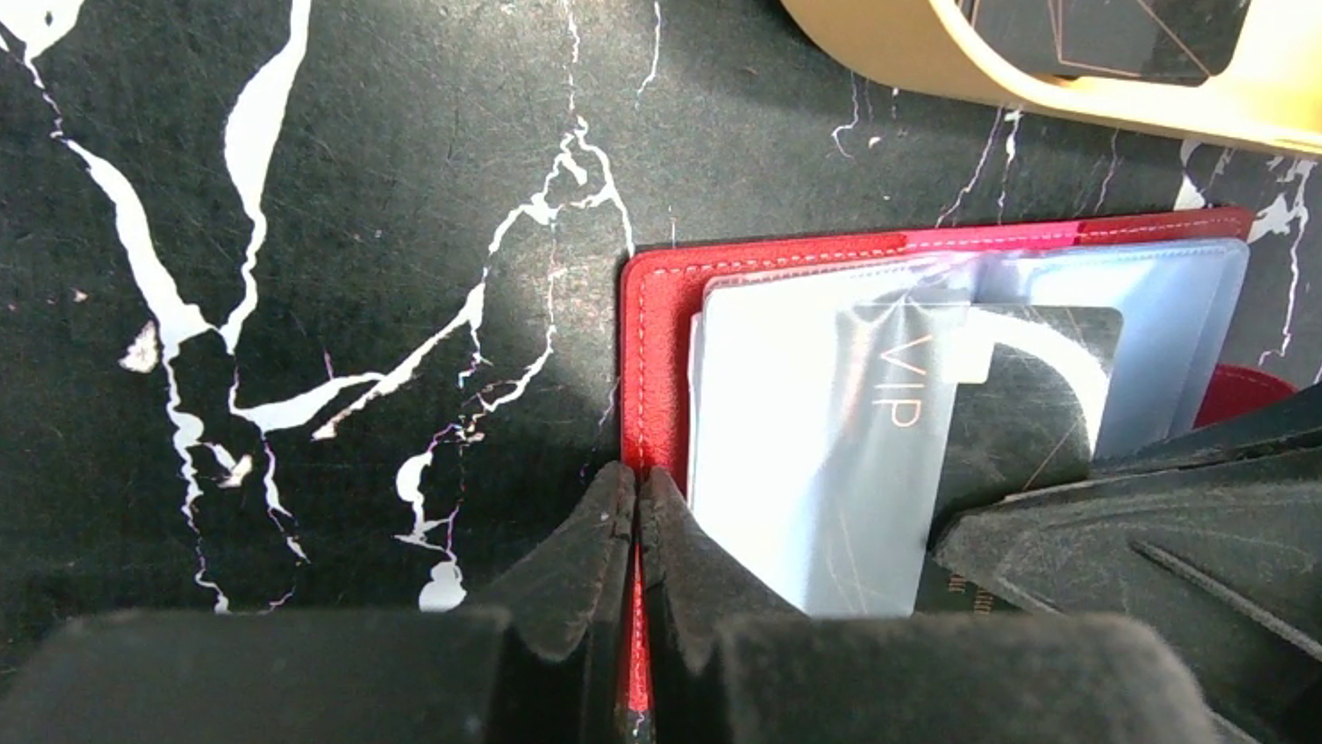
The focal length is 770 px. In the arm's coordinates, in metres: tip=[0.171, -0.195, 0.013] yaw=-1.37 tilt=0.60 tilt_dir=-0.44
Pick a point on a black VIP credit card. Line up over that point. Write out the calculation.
Black VIP credit card: pixel (1078, 15)
Going straight down, the gripper lands at: (630, 476)
Offset right in the image ≈ 0.057 m
Offset up in the image ≈ 0.081 m
Image right, in the arm's axes = (cos(yaw), sin(yaw)) = (cos(-1.37), sin(-1.37)) = (0.199, -0.980)
Image up, in the arm's axes = (-sin(yaw), cos(yaw)) = (0.980, 0.199)
Move = offset right × image right + offset up × image up = 0.057 × (0.199, -0.980) + 0.081 × (0.980, 0.199) = (0.091, -0.040) m
Target = tip + move = (0.171, -0.195) + (0.091, -0.040) = (0.262, -0.235) m
Distance to move = √(0.091² + (-0.040)²) = 0.099 m
Lined up before the move (within 0.02 m)? 0.099 ≥ 0.02, so no
